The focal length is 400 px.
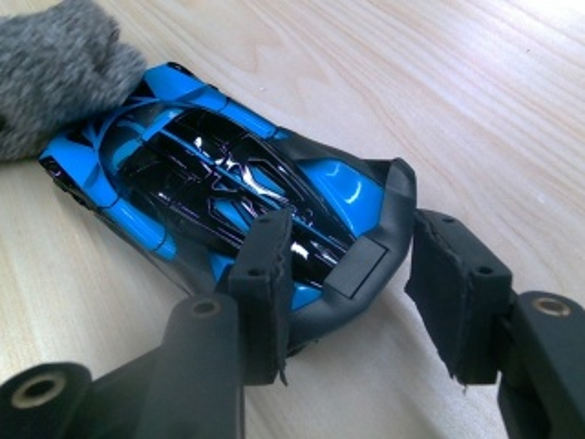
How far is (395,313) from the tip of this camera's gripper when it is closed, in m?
0.03

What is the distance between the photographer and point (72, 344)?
13.6 cm

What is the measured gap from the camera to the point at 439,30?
0.20m

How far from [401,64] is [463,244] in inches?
5.32

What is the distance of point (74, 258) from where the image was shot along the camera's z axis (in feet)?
0.51

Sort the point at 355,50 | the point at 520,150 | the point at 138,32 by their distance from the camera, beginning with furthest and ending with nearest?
the point at 138,32 > the point at 355,50 > the point at 520,150

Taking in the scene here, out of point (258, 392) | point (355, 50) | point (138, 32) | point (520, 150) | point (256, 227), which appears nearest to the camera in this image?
point (256, 227)

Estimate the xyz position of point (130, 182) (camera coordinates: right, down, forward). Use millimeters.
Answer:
(-45, -11, 114)

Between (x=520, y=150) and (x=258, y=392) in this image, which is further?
(x=520, y=150)

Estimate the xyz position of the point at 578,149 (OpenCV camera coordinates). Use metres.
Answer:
(0.112, -0.028, 0.147)

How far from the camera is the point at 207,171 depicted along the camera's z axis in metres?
0.10

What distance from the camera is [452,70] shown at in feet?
0.59

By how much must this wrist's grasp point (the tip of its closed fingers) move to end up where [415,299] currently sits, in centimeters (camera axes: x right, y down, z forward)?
(1.5, 1.3, -1.5)

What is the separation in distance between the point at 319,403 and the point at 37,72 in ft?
0.49

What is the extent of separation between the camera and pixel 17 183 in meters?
0.18

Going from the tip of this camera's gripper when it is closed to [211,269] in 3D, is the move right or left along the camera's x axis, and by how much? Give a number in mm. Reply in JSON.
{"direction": "left", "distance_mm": 35}

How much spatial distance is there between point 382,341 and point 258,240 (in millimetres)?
63

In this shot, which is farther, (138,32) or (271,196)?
(138,32)

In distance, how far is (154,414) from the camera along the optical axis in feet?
0.15

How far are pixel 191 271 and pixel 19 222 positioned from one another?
113 millimetres

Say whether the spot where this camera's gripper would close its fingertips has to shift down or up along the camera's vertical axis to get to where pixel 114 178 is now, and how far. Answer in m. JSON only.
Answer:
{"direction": "up", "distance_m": 0.019}

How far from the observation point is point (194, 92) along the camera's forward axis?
155mm

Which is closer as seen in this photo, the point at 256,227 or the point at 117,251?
the point at 256,227

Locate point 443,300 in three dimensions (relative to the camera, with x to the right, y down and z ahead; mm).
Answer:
(31, 17, 80)

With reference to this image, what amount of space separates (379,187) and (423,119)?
8.7 cm

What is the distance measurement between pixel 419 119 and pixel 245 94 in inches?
3.21

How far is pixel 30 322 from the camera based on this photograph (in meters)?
0.14
